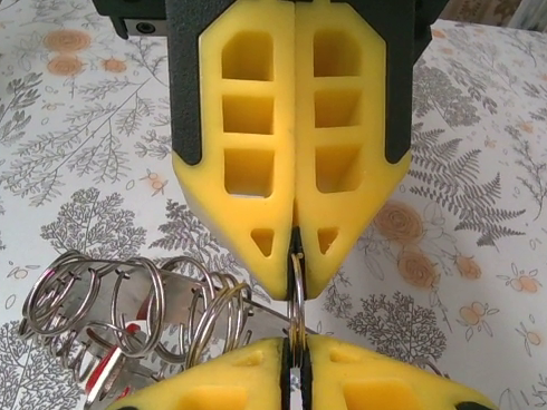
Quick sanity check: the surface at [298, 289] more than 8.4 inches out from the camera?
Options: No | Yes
No
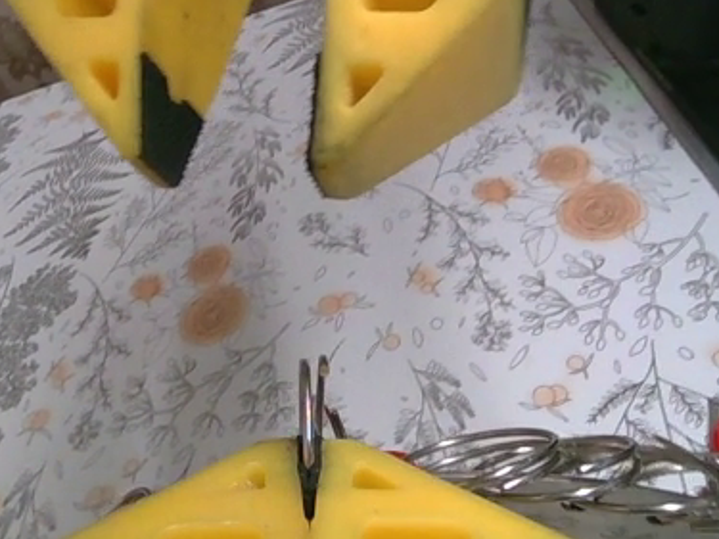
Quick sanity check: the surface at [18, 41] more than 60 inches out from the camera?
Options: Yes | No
No
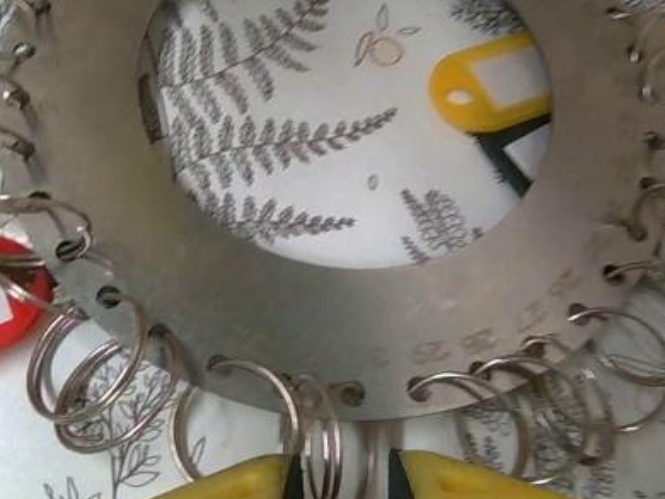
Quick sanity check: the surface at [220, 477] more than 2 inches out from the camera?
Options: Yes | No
Yes
